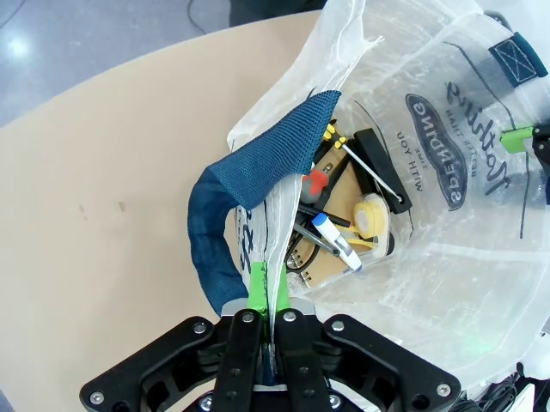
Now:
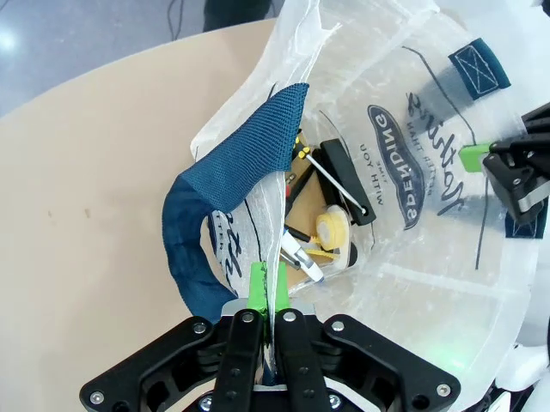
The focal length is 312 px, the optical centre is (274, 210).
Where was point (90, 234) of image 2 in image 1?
[126, 227]
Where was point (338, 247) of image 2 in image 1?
[376, 235]
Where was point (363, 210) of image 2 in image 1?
[399, 198]
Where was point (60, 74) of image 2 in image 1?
[78, 75]
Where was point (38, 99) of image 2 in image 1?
[68, 93]
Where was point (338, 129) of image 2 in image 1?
[373, 118]
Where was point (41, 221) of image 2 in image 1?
[74, 215]
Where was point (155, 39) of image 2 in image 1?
[173, 38]
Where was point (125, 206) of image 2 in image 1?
[163, 198]
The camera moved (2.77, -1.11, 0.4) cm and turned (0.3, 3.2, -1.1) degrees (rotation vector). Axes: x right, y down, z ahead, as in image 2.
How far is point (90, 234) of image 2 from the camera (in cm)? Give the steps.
Match in image 1: (126, 227)
Lens distortion: too large to triangulate
Depth: about 35.4 cm
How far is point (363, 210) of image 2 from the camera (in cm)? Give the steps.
Match in image 1: (399, 198)
Lens distortion: too large to triangulate
Depth: about 38.1 cm
